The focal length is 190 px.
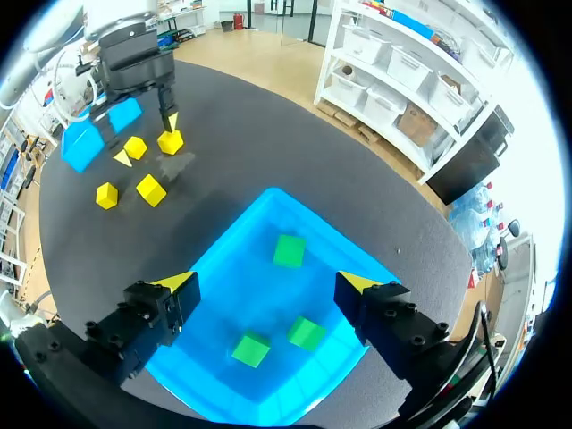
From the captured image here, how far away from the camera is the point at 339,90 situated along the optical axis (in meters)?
1.187

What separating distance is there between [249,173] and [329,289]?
18.9 cm

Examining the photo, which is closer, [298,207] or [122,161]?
[298,207]

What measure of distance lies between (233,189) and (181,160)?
0.110 meters

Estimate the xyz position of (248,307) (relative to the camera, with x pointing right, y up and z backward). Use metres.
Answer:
(-0.030, -0.113, -0.194)

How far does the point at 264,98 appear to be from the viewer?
343mm

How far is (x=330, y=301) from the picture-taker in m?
0.198

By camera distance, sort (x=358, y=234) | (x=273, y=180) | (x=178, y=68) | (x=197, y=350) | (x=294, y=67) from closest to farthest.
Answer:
(x=197, y=350)
(x=358, y=234)
(x=273, y=180)
(x=178, y=68)
(x=294, y=67)

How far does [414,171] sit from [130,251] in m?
1.707

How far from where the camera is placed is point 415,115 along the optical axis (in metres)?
0.952

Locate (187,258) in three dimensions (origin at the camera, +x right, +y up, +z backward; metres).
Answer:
(-0.111, -0.063, -0.216)

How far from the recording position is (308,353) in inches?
6.82

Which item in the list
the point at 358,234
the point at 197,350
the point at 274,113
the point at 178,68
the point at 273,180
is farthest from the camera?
the point at 178,68

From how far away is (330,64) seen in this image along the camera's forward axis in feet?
3.529

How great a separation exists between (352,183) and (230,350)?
0.930ft

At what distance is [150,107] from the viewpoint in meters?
0.335

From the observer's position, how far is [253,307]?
194 millimetres

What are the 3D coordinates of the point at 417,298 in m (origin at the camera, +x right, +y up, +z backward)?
(0.213, -0.133, -0.198)

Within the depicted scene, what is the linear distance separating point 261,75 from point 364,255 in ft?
6.550

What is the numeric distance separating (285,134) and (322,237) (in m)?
0.198

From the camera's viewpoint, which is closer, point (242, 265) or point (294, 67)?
point (242, 265)

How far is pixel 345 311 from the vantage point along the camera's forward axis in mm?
90

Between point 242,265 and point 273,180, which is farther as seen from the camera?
point 273,180
